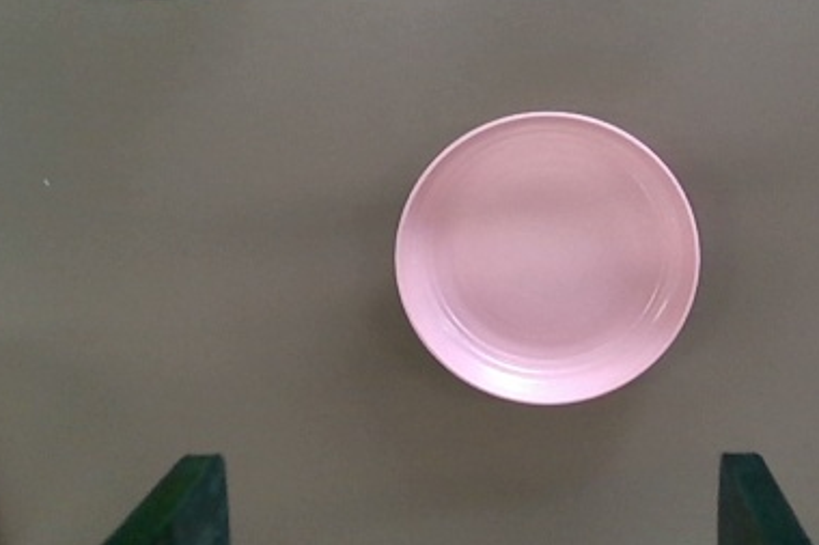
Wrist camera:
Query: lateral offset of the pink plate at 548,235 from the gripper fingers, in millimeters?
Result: Right by 23 millimeters
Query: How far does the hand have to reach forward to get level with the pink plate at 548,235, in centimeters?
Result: 39.8 centimeters
